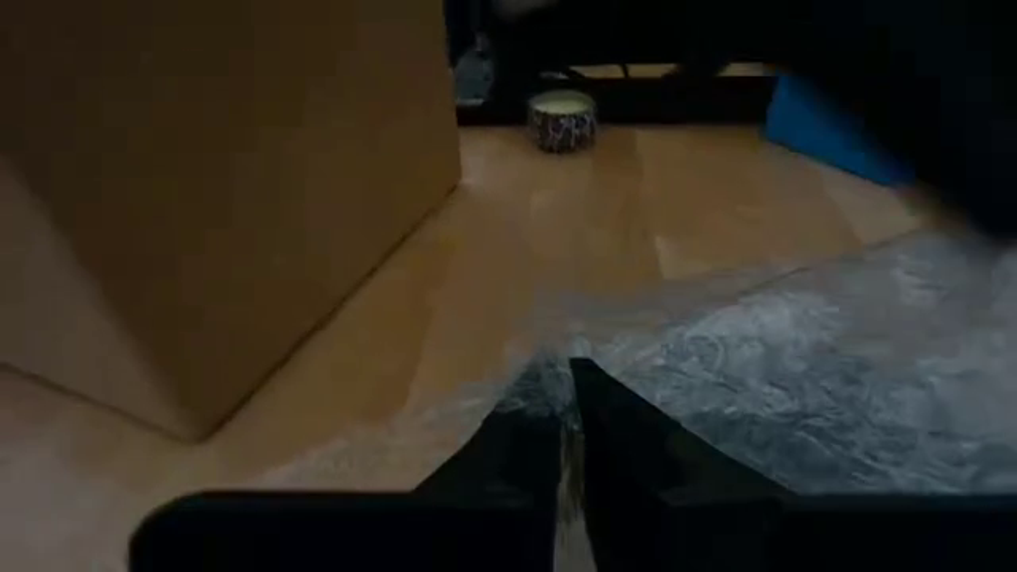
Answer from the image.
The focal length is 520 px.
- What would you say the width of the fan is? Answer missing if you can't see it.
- missing
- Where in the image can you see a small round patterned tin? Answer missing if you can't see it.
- (x=560, y=118)
